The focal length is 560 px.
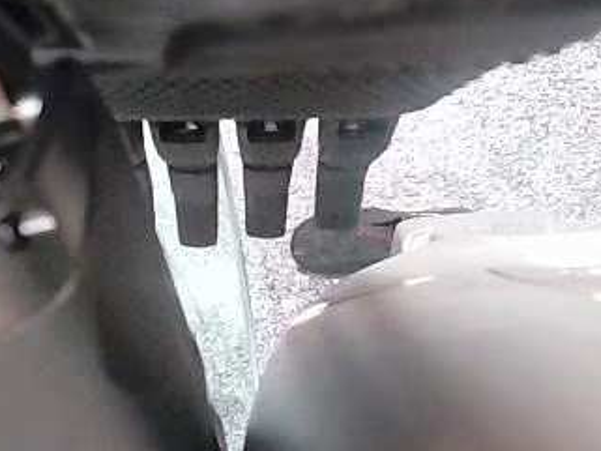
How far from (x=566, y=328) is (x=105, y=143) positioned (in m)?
0.095

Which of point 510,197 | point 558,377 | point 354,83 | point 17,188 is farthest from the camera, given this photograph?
point 510,197

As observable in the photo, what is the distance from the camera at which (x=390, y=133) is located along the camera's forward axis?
11.5 centimetres

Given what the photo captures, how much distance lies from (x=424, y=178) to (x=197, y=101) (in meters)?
0.621

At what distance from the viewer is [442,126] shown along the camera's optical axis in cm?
67.8

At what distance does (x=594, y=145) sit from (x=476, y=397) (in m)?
0.661

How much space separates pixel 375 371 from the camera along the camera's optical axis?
9.5 centimetres

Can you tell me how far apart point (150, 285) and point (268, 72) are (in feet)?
0.095

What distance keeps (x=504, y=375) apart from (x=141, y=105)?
7.1 centimetres

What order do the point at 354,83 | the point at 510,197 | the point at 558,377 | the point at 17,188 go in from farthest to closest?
the point at 510,197
the point at 558,377
the point at 354,83
the point at 17,188

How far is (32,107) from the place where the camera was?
5.5 centimetres

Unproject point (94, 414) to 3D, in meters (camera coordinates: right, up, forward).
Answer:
(-0.024, -0.022, 0.062)

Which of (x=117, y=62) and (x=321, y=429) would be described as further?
(x=321, y=429)

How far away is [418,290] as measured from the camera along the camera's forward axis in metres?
0.132

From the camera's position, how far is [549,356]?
0.346 ft

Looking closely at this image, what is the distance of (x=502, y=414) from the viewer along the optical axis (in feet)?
0.294

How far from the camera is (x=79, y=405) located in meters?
0.061

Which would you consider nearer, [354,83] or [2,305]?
[2,305]

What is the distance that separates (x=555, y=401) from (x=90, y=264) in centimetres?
7.7

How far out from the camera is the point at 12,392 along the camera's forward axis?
5.6 centimetres

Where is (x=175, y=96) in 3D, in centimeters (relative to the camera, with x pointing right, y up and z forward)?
(-1.7, 1.7, 7.6)

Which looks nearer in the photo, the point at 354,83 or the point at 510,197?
the point at 354,83

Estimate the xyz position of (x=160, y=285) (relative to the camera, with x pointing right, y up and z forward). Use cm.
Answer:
(-1.8, -0.8, 7.1)
